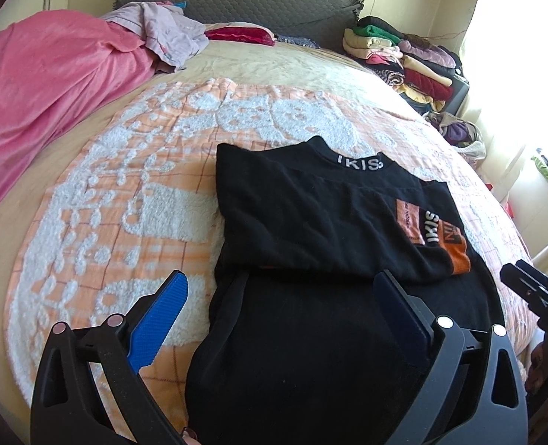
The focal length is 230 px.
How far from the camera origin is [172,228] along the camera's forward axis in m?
0.218

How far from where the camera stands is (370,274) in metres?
0.198

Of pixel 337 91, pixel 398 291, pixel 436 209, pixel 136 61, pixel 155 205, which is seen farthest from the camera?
pixel 337 91

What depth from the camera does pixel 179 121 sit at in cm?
35.2

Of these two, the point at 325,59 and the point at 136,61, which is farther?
the point at 325,59

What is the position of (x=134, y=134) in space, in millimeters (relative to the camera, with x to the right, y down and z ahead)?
(-232, -142, 308)

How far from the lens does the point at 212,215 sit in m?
0.239

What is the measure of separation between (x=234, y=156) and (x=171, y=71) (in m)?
0.549

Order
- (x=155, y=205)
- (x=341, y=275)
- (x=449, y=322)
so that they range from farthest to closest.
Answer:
(x=155, y=205) > (x=341, y=275) > (x=449, y=322)

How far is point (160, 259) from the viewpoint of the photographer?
195 millimetres

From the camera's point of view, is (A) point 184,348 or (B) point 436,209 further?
(B) point 436,209

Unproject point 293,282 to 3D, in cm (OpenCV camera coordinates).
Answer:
(1.7, 5.2, 19.3)

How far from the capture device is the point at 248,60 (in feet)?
2.424

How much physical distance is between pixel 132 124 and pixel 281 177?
0.293 m

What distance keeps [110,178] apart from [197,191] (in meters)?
0.127

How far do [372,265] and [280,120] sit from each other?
31.8cm

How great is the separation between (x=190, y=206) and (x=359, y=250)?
18.2 cm

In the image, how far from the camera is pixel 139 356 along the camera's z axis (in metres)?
0.061

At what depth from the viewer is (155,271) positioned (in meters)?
0.186

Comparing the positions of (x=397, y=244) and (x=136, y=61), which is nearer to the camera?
(x=397, y=244)

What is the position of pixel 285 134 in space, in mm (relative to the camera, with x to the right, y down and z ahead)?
(20, -149, 370)

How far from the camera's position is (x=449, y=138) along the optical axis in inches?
45.10

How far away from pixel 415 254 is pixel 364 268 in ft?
0.271
